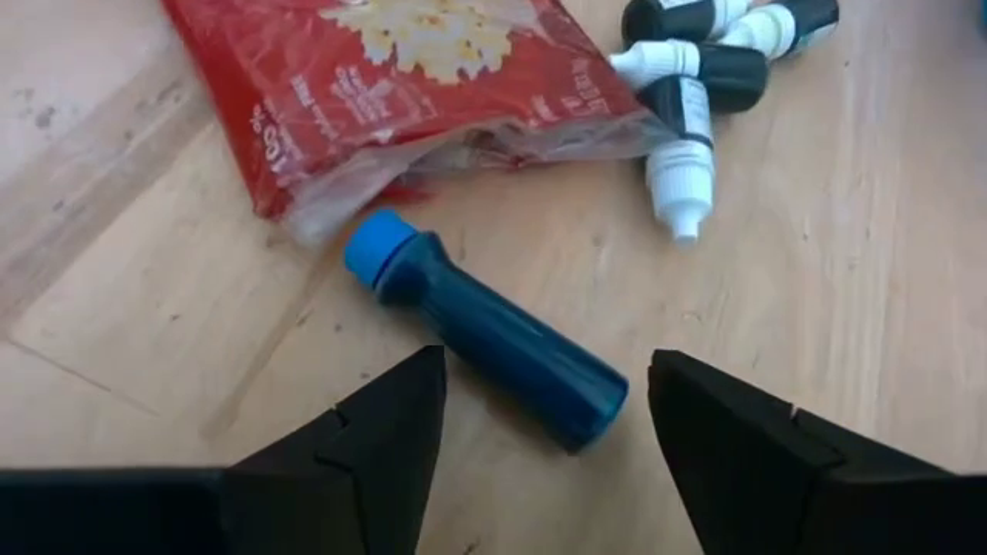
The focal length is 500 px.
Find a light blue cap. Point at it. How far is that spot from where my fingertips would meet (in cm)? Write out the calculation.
Where the fingertips would meet: at (544, 365), depth ≈ 10.9 cm
Light blue cap: at (378, 245), depth ≈ 10.2 cm
Ahead = object depth - fingertip depth = 10.2 - 10.9 = -0.7 cm
Right of the fingertips ≈ -3.5 cm
Down from the fingertips ≈ -2.6 cm
Straight-line distance = sqrt(ahead^2 + right^2 + down^2) = sqrt((-0.7)^2 + (-3.5)^2 + (-2.6)^2) = 4.4 cm
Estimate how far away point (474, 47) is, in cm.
12.4
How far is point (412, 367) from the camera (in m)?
0.092
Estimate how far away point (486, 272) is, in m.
0.122
